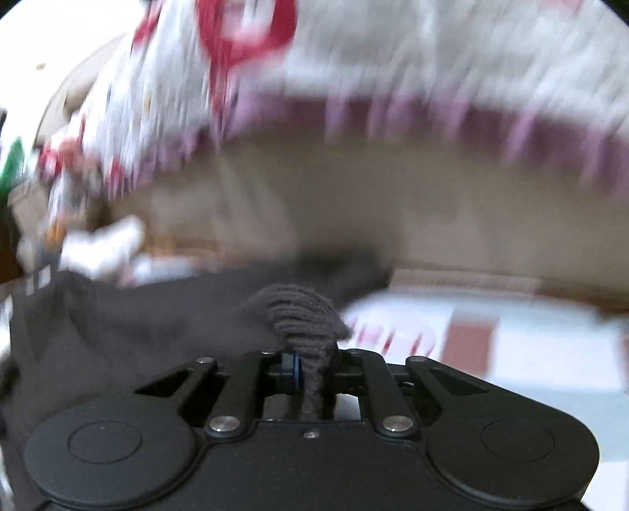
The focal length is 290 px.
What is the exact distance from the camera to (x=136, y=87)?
0.42 meters

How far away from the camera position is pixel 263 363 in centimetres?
9.5

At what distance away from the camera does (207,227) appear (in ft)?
1.75

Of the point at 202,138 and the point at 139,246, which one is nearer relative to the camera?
the point at 202,138

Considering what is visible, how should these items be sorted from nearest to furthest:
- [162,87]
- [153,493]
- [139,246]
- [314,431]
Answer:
[153,493]
[314,431]
[162,87]
[139,246]

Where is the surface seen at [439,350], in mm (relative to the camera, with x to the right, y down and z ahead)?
(104, 55, 213)

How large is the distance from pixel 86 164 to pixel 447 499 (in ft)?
3.10

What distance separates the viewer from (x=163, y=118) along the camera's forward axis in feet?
1.33

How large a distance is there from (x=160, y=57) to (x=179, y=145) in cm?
18.1

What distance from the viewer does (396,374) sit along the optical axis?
3.43 inches

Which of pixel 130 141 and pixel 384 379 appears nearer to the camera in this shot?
pixel 384 379

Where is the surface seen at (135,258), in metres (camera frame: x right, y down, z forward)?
(-0.415, -0.053, 0.623)

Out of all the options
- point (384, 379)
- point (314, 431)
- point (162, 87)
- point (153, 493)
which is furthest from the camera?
point (162, 87)

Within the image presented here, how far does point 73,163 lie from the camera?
2.046 ft

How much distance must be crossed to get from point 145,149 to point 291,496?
613 mm

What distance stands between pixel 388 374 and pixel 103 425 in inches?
3.08

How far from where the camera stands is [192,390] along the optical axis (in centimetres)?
7.1

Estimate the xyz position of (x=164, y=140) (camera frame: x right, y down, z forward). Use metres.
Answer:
(-0.254, -0.247, 0.435)

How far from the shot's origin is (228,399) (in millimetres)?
68

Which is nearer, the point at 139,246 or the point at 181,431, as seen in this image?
the point at 181,431

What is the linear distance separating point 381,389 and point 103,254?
0.69 m

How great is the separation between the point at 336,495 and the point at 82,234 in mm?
986

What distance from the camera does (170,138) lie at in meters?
0.43
